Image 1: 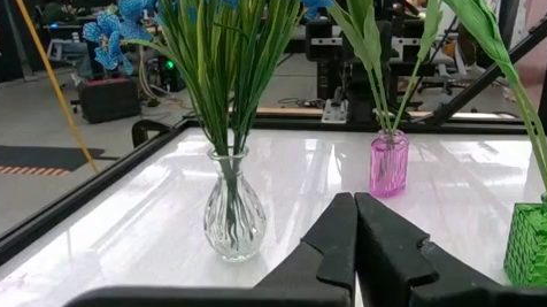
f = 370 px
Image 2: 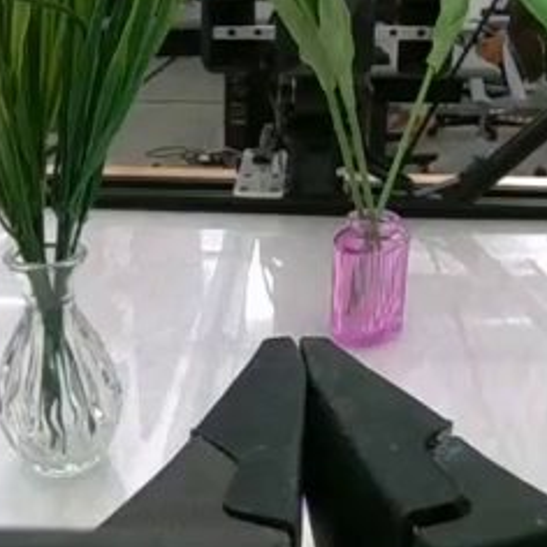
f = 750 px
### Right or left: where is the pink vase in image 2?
right

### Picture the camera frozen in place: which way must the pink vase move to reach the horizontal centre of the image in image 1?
left

